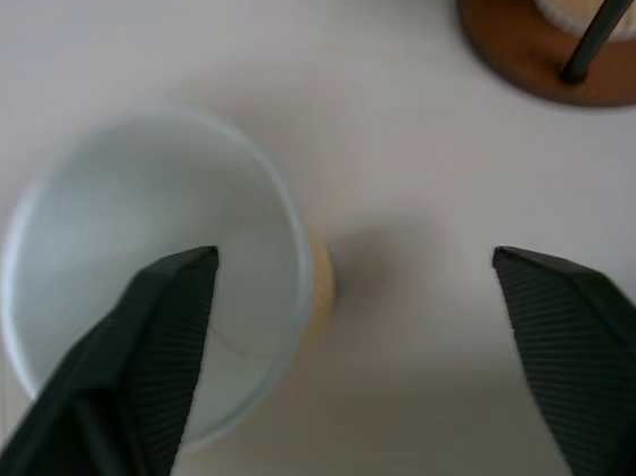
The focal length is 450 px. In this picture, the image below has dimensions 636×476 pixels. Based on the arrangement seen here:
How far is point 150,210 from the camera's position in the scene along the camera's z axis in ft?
0.411

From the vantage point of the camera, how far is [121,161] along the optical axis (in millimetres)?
113

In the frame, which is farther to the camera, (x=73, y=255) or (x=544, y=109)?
(x=544, y=109)

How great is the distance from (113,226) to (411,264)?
0.321 ft

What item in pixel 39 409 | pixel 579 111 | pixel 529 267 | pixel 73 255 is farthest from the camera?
pixel 579 111

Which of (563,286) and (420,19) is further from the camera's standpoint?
(420,19)

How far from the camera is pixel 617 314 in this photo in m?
0.068

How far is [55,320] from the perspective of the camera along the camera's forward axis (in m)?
0.109

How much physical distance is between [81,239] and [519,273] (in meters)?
0.105

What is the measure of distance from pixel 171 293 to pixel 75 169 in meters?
0.057

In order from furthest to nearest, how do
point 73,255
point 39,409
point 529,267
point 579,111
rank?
1. point 579,111
2. point 73,255
3. point 529,267
4. point 39,409

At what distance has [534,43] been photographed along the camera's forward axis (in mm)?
162

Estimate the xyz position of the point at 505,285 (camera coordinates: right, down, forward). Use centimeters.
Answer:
(4.2, 1.1, 10.2)

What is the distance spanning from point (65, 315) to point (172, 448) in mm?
58

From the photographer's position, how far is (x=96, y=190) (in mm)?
114

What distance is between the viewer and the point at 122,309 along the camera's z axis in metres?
0.068

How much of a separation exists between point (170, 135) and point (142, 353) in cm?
6.2

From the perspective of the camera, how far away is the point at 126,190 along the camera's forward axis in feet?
0.389

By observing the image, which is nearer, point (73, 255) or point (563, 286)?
point (563, 286)

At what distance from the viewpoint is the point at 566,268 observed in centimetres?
7.9

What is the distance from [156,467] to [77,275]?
0.066 meters

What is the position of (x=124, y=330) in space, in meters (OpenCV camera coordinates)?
(-0.028, 0.013, 0.064)

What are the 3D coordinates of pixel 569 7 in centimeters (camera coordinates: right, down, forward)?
(9.1, -8.3, 16.0)
